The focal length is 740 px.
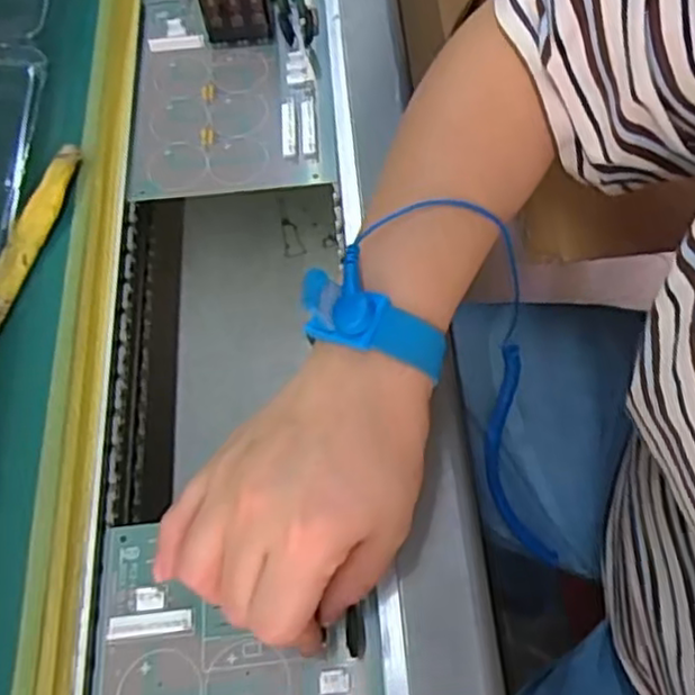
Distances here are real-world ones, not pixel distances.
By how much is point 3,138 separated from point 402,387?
31.0 centimetres

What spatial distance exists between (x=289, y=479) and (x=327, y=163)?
0.223m

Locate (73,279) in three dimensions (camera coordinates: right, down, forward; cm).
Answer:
(-14.5, -3.7, 39.8)

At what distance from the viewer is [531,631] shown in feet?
2.389

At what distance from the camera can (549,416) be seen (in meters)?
0.515

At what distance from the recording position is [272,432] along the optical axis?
0.281 meters

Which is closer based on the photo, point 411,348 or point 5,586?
point 411,348

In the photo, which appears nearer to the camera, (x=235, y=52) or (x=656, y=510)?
(x=656, y=510)

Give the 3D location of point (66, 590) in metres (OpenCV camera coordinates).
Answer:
(-0.122, 0.105, 0.338)

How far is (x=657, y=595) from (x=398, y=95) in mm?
304

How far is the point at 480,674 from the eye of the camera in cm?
31.8

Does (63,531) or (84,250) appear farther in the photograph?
(84,250)

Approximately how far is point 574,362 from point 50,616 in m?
0.357

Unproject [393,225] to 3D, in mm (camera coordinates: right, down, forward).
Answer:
(19, -51, 301)

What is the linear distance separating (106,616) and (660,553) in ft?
0.833

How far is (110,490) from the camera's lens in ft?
1.205

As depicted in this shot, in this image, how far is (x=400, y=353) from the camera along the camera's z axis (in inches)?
11.32

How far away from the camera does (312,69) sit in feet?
1.534

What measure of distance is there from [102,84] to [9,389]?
0.204 metres

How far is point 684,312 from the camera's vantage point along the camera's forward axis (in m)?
0.288

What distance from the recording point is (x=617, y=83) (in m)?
0.302

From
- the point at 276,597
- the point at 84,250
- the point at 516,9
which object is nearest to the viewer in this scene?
the point at 276,597

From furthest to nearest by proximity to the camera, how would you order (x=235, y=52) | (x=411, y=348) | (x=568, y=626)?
(x=568, y=626)
(x=235, y=52)
(x=411, y=348)
